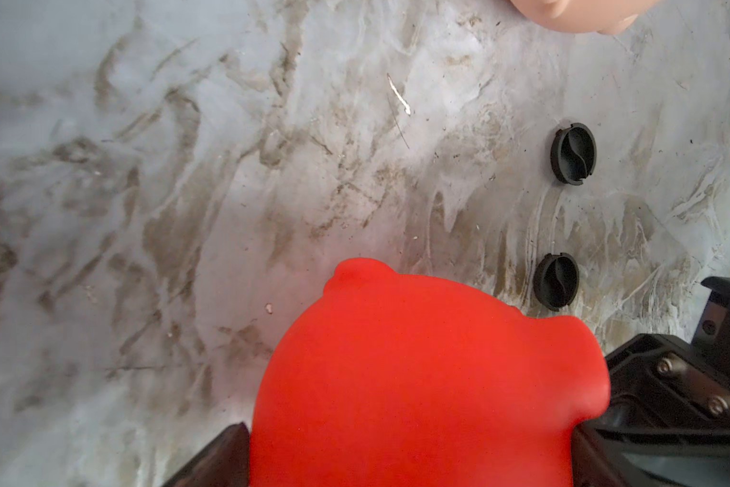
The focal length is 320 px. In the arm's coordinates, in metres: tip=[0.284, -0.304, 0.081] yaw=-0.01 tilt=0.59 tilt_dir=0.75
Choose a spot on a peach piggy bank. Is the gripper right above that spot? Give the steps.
Peach piggy bank: pixel (426, 397)
Going straight down, the gripper lands at: (409, 439)
Gap right in the image ≈ -0.003 m
Gap up in the image ≈ 0.020 m
Image right, in the arm's axes = (cos(yaw), sin(yaw)) = (cos(-0.01), sin(-0.01)) = (1.000, -0.010)
Image up, in the arm's axes = (-sin(yaw), cos(yaw)) = (0.010, 1.000)
Move = gap right * image right + gap up * image up = -0.003 * (1.000, -0.010) + 0.020 * (0.010, 1.000) = (-0.003, 0.020) m
New position = tip + move = (0.284, -0.304) + (-0.003, 0.020) = (0.281, -0.284) m
Length of the move = sqrt((-0.003)^2 + 0.020^2) = 0.02022 m
Lined up (within 0.02 m)? 0.02022 >= 0.02, so no
